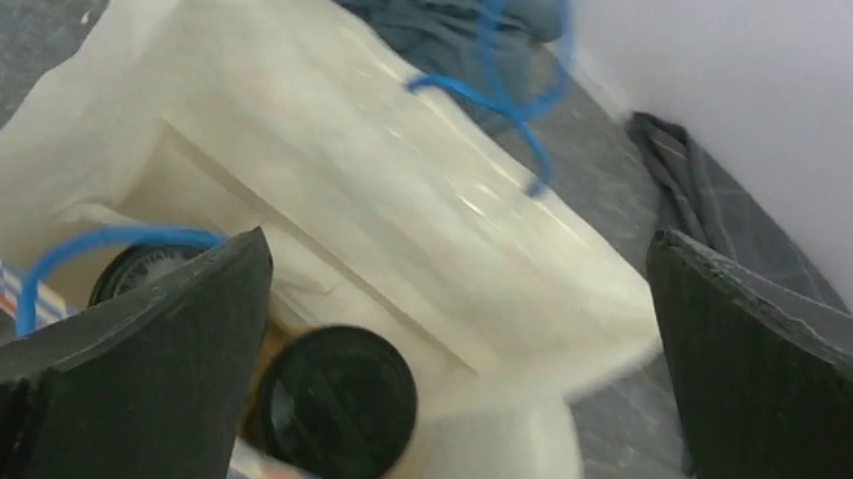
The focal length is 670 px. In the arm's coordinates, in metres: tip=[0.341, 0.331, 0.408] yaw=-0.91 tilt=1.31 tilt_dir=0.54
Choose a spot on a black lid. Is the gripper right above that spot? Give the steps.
Black lid: pixel (334, 416)
Where the gripper would land: (240, 385)
Offset right in the picture ≈ 0.035 m
Offset up in the picture ≈ -0.026 m
Picture right, in the arm's axes = (cos(yaw), sin(yaw)) = (cos(-0.91), sin(-0.91)) = (0.614, -0.790)
Picture up, in the arm's axes = (-sin(yaw), cos(yaw)) = (0.790, 0.614)
Move = offset right · picture right + offset up · picture up = 0.035 · (0.614, -0.790) + (-0.026) · (0.790, 0.614) = (0.001, -0.044) m
Target = tip + move = (0.341, 0.331) + (0.001, -0.044) = (0.342, 0.287) m
Distance to move = √(0.001² + (-0.044)²) = 0.044 m
Lined up (within 0.02 m)? 0.044 ≥ 0.02, so no
